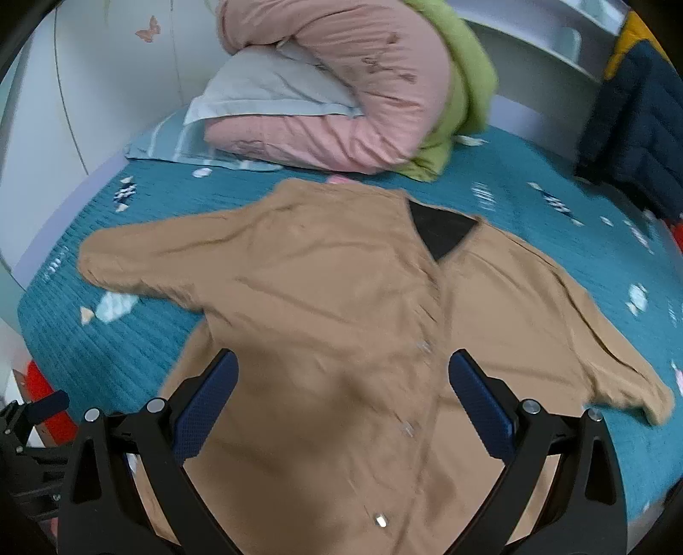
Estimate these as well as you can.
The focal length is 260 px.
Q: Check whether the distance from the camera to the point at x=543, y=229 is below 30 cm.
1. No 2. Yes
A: 1
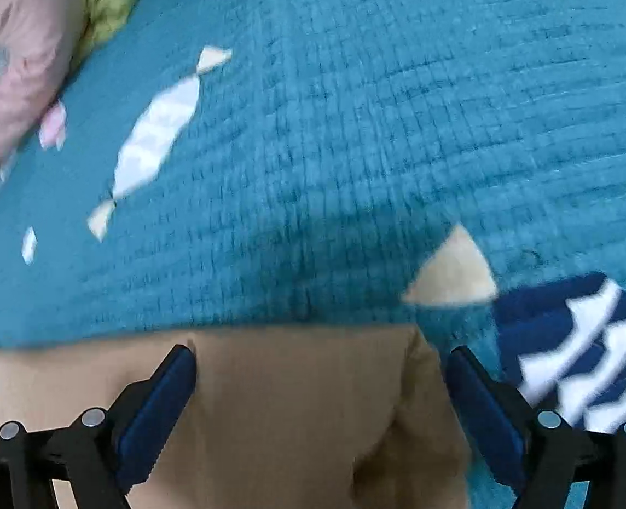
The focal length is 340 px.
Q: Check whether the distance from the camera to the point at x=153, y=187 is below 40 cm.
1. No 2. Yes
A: 2
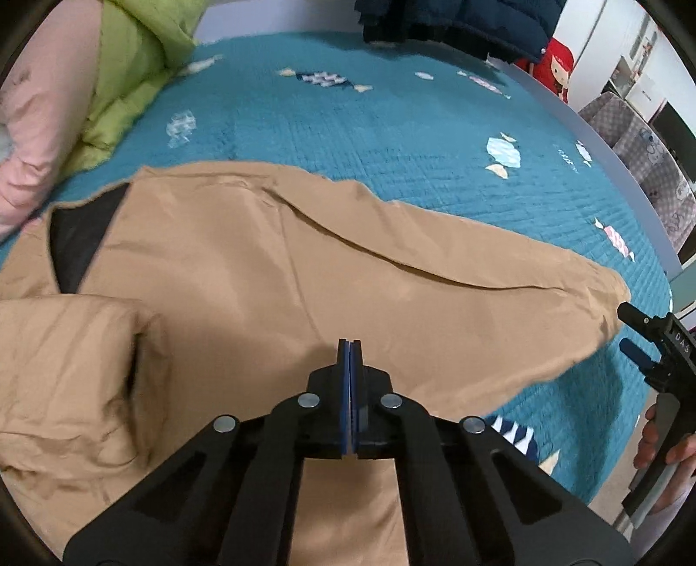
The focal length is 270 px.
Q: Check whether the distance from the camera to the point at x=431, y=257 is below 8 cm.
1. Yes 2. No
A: 2
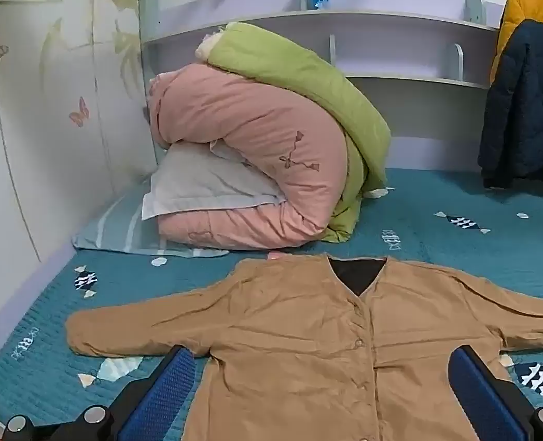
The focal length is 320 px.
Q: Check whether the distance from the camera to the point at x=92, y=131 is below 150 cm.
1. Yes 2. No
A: 1
